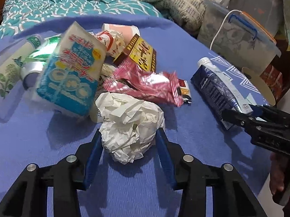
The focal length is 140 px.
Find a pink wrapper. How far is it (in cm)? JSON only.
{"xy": [145, 85], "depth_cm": 14.7}
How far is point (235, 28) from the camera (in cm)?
44.4
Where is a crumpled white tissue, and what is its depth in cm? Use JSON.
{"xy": [132, 114], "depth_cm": 11.4}
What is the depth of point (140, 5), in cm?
65.2
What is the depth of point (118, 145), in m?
0.106
